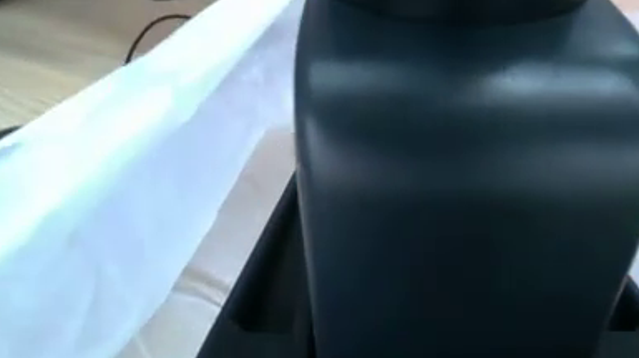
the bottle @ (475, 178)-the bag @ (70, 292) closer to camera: The bottle.
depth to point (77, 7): 42.2 cm.
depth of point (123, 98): 13.0 cm.
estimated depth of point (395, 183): 5.0 cm.
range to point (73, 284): 12.1 cm.
